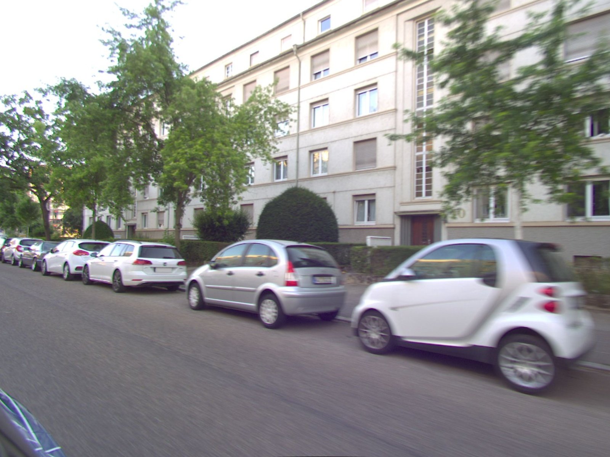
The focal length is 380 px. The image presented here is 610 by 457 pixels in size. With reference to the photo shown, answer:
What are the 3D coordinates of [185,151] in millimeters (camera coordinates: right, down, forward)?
(-4625, -2941, 15087)

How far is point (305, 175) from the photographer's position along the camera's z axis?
2437 centimetres

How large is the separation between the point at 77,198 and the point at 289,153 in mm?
14300

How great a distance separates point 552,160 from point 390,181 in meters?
12.3

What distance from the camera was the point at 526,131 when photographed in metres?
8.25

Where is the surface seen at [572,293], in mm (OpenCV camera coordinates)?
(2696, 634, 3700)

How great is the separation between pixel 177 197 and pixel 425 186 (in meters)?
13.8

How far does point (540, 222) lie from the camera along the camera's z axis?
14819 millimetres

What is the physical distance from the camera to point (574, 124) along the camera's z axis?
27.6ft

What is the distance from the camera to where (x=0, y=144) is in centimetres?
3105

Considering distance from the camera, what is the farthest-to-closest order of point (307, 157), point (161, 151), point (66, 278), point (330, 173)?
point (307, 157), point (330, 173), point (161, 151), point (66, 278)

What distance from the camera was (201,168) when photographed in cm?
1462

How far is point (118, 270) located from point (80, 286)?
248 cm

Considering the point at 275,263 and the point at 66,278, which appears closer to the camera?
the point at 275,263

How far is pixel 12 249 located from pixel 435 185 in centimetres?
2247

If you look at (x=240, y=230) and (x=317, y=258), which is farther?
(x=240, y=230)

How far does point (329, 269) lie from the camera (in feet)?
22.5

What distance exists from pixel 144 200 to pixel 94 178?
14.1 metres

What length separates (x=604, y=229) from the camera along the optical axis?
13384 mm

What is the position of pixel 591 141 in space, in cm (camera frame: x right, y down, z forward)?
(662, -197, 847)

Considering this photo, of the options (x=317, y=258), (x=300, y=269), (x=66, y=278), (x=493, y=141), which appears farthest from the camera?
(x=66, y=278)

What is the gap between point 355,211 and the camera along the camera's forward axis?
71.5ft

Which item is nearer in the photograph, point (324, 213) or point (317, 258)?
point (317, 258)
